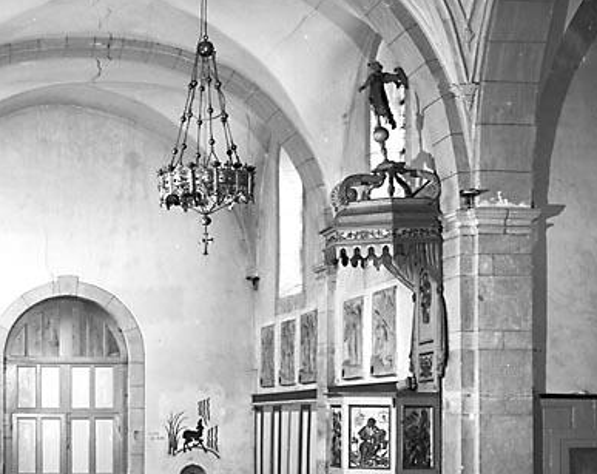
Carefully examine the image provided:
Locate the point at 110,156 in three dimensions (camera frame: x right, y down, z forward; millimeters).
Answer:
(-2622, -1118, 22223)

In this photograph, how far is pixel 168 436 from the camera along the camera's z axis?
21916 mm

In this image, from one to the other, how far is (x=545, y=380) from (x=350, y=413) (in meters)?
1.64

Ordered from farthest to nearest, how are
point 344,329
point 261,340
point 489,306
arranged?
point 261,340 > point 344,329 > point 489,306

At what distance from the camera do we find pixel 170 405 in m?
22.0

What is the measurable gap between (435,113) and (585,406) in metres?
2.71

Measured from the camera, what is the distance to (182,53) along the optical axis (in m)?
18.6

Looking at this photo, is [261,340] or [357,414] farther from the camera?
[261,340]

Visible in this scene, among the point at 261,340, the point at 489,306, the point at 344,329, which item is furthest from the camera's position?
the point at 261,340

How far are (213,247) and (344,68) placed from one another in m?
5.95

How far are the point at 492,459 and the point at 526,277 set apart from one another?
1484 mm

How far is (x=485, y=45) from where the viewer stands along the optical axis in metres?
12.9

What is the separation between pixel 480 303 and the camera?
507 inches

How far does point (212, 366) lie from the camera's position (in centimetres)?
2221

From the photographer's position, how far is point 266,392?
2131cm

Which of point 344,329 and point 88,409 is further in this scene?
point 88,409

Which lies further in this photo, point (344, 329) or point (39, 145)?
point (39, 145)

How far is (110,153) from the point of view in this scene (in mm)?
22223

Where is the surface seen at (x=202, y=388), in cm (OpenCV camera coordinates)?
(-132, 209, 2213)

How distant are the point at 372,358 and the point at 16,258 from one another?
24.0 feet

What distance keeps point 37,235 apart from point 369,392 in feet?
30.8

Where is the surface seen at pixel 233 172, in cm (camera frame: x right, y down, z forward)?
(-55, -55, 1365)

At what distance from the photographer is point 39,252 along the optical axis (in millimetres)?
21913
